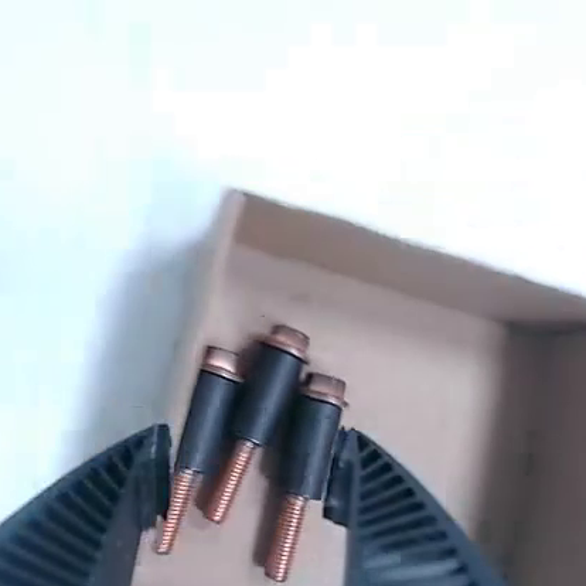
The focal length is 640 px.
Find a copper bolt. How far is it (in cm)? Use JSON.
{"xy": [289, 524], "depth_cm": 22.3}
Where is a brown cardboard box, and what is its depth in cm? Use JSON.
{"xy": [497, 381], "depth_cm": 24.4}
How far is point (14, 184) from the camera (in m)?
0.233
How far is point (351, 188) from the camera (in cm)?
24.6
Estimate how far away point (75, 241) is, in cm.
23.4
